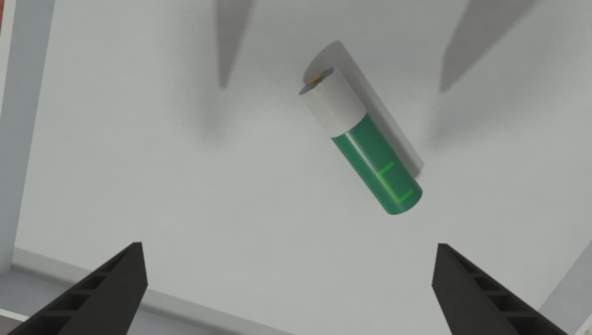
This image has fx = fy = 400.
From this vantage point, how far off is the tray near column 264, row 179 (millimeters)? 183 mm
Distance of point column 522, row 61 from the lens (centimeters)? 16.4 cm
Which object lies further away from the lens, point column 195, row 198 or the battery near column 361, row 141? point column 195, row 198
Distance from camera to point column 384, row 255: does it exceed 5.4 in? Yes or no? yes
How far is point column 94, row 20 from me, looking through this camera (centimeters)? 15.9 cm
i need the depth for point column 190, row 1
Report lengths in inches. 6.1 in
